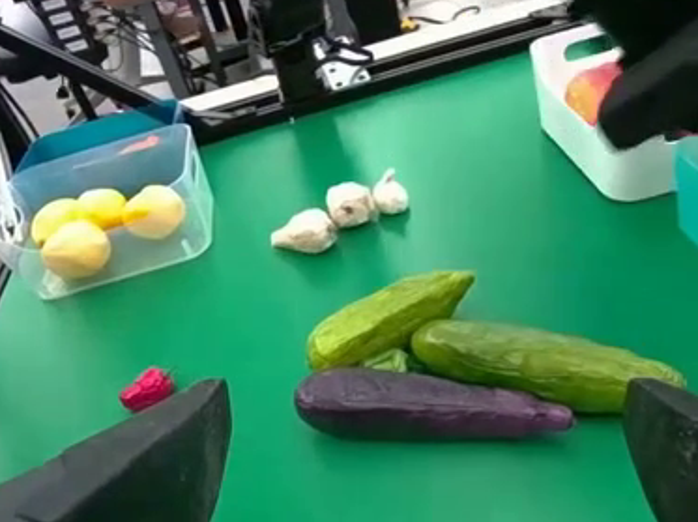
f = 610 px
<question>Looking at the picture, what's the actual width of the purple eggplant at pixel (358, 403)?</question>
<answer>My estimate is 37 millimetres.</answer>
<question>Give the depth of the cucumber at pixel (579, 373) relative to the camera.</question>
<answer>Close to 367 millimetres.</answer>
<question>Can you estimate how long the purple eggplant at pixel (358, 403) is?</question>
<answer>I'd guess 156 millimetres.</answer>
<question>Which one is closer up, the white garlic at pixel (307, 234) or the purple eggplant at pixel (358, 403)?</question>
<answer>The purple eggplant, it seems.</answer>
